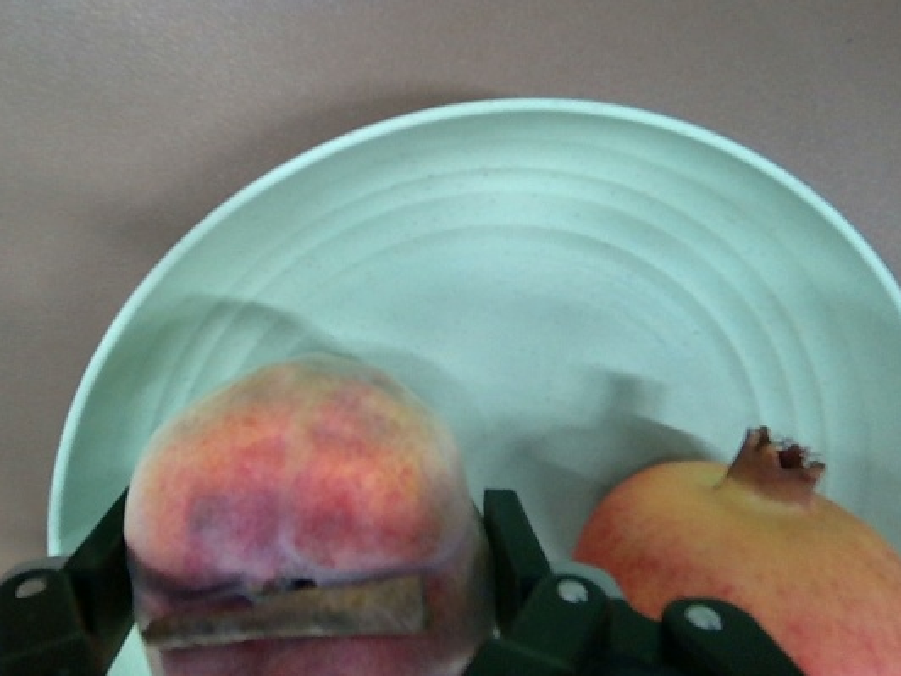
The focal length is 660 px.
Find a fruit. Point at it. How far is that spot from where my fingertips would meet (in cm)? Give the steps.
Where the fingertips would meet: pixel (326, 512), depth ≈ 16.4 cm
Fruit: pixel (310, 473), depth ≈ 11.6 cm
Forward = object depth - fingertip depth = 11.6 - 16.4 = -4.8 cm
Right of the fingertips ≈ 0.0 cm
Down from the fingertips ≈ -2.4 cm
Distance = √(forward² + right² + down²) = √((-4.8)² + 0.0² + (-2.4)²) = 5.4 cm
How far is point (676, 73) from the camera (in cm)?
16.7
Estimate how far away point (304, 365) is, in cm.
13.8
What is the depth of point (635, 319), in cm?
17.5
